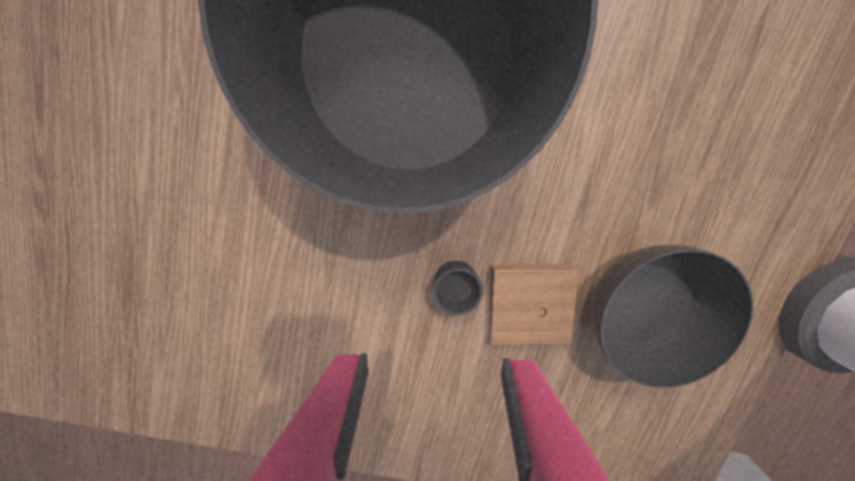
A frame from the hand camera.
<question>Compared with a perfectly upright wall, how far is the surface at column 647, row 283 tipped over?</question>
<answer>90°</answer>
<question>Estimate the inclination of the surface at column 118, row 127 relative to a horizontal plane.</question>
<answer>0°</answer>
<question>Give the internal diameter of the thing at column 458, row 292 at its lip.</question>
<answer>3 cm</answer>
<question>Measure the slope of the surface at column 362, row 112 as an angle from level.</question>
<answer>0°</answer>
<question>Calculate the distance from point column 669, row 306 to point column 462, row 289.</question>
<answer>16 cm</answer>
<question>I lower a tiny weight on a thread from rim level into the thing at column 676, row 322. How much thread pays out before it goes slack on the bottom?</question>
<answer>4 cm</answer>
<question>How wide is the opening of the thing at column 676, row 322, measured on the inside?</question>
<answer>10 cm</answer>
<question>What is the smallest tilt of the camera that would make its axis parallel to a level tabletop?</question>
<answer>75°</answer>
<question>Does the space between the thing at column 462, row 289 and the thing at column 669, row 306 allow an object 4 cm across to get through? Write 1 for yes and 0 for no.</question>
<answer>1</answer>
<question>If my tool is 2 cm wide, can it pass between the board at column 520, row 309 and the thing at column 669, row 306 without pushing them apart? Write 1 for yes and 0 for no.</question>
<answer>0</answer>
